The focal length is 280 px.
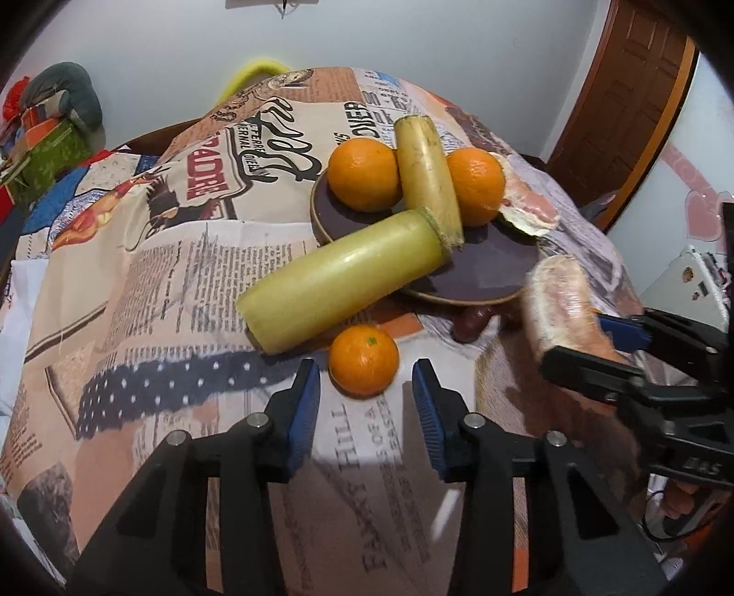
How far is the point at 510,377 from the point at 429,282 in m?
0.079

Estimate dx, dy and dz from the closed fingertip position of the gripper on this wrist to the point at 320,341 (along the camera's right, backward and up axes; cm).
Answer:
(-2.4, -1.4, 1.1)

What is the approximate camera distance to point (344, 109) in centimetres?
38.6

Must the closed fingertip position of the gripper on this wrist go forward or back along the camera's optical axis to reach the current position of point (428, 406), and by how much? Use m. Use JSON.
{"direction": "back", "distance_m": 0.043}

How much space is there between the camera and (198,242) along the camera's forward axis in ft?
0.534

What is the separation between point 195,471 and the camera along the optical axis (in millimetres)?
55

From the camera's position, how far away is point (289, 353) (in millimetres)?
137

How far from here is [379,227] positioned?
0.450 ft

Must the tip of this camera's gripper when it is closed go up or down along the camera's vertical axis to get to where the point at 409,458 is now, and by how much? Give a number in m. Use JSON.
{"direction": "down", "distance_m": 0.038}

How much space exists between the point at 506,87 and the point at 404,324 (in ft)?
6.501

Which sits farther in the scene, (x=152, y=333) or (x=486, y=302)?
(x=486, y=302)

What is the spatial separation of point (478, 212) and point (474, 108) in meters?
1.766

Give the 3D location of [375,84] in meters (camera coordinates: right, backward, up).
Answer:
(0.015, -0.470, 0.443)

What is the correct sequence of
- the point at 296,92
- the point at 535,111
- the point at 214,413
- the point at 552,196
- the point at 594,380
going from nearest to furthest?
the point at 594,380
the point at 214,413
the point at 552,196
the point at 296,92
the point at 535,111

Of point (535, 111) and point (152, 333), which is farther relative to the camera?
point (535, 111)

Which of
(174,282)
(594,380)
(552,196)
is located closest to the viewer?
(594,380)

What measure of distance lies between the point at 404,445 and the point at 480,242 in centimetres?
17.1

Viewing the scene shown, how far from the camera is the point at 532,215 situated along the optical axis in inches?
8.44

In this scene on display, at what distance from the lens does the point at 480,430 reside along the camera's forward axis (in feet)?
0.229

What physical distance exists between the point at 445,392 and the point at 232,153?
305 mm

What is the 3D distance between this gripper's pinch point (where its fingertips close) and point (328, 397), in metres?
0.023

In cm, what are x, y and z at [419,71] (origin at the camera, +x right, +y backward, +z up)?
(27.8, -114.7, 120.7)

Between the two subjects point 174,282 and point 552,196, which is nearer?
point 174,282

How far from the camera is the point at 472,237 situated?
0.221 m

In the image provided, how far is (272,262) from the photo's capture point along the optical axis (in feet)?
0.559

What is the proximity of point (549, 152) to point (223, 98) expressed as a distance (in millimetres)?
2333

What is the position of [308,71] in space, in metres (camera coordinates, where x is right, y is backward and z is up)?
(-0.122, -0.436, 0.463)
